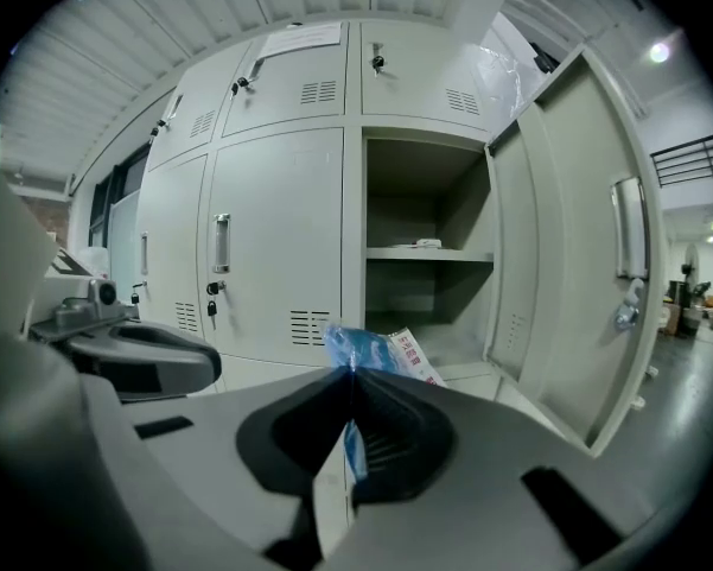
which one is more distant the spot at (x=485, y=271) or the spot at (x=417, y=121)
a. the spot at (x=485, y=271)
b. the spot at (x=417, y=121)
a.

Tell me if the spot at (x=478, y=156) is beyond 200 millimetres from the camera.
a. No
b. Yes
b.

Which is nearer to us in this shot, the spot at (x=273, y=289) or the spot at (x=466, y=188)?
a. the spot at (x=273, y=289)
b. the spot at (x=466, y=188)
a.

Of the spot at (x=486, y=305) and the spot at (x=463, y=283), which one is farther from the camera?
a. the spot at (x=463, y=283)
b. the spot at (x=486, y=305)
a.

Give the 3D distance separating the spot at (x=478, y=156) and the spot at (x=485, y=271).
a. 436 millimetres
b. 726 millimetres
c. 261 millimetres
c.

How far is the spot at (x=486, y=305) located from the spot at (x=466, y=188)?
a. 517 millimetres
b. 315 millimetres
b.

